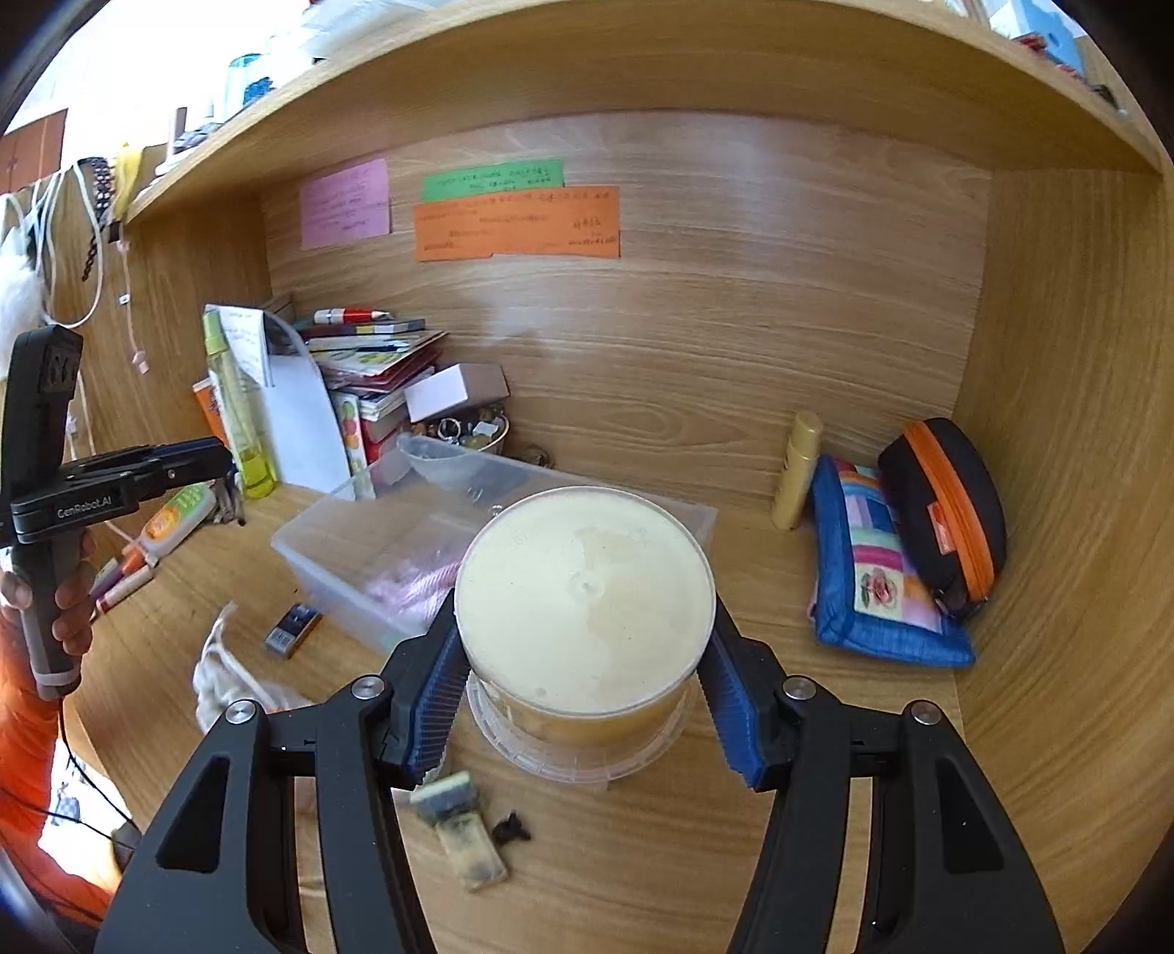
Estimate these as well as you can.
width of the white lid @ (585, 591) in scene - 5.3 cm.
